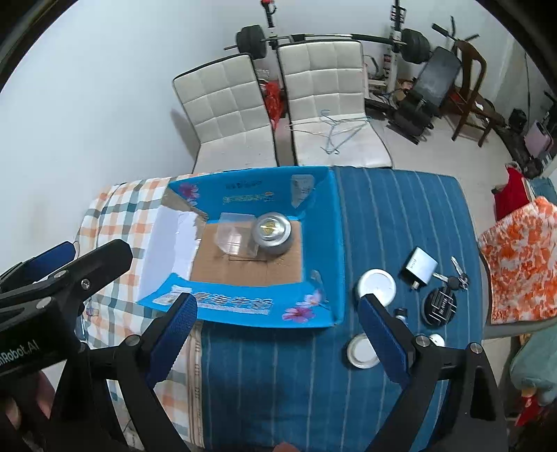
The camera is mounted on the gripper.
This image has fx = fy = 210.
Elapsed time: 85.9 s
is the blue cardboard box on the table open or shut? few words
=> open
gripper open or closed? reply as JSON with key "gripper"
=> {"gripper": "open"}
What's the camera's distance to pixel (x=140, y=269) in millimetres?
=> In camera coordinates, pixel (x=140, y=269) has a depth of 473 mm.
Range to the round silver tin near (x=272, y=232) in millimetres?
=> From the look of it, the round silver tin near (x=272, y=232) is 379 mm from the camera.
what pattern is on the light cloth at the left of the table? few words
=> checked, orange and blue on white
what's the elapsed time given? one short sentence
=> The elapsed time is 85.9 s.
